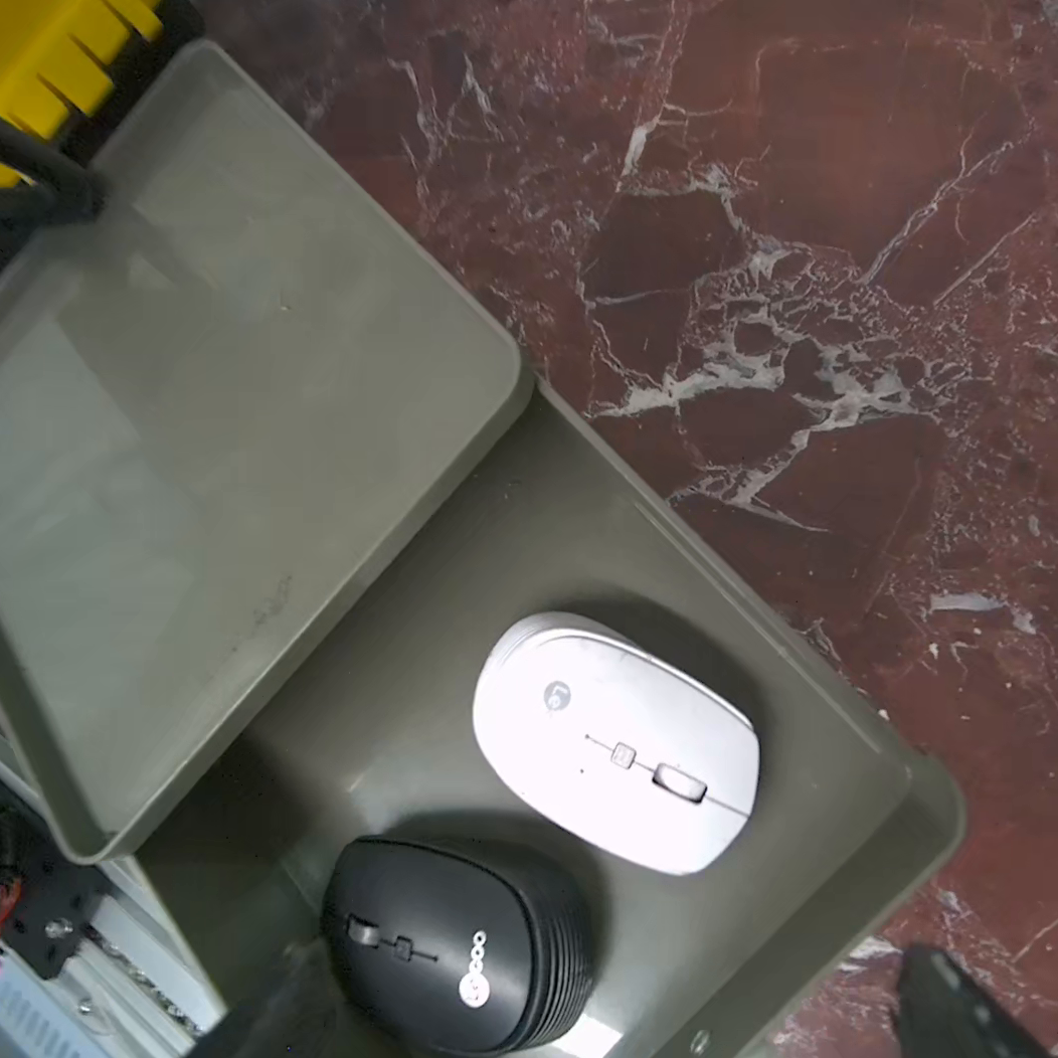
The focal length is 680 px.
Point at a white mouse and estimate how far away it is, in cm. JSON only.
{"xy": [614, 743], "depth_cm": 20.9}
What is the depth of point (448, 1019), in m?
0.213
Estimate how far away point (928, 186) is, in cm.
38.7
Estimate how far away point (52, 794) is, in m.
0.217
